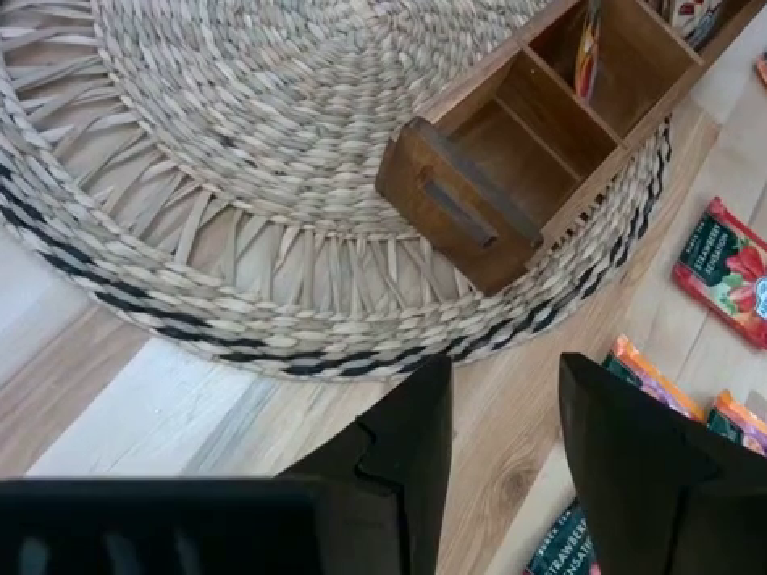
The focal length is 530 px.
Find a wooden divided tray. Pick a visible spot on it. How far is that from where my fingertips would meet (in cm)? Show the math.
Where the fingertips would meet: pixel (509, 380), depth ≈ 11.0 cm
Wooden divided tray: pixel (507, 154), depth ≈ 26.7 cm
Ahead = object depth − fingertip depth = 26.7 − 11.0 = 15.7 cm
Right of the fingertips ≈ 1.4 cm
Down from the fingertips ≈ -8.8 cm
Straight-line distance = √(ahead² + right² + down²) = √(15.7² + 1.4² + (-8.8)²) = 18.1 cm
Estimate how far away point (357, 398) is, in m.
0.231
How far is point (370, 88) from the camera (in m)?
0.266
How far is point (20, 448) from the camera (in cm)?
19.1
